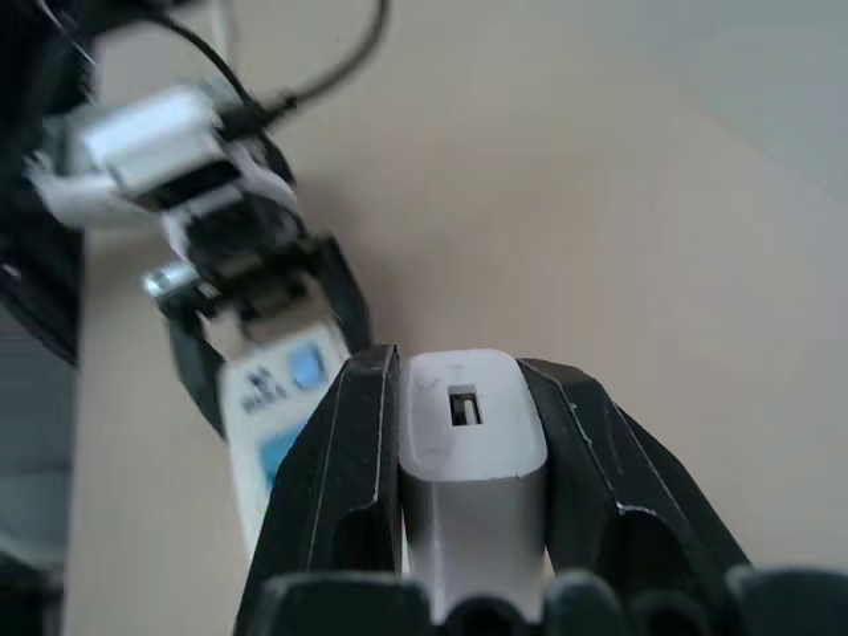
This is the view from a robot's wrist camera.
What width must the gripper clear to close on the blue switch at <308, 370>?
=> 1.4 centimetres
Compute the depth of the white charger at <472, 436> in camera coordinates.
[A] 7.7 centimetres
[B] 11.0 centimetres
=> A
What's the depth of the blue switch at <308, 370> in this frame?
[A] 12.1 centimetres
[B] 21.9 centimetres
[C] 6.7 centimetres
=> B
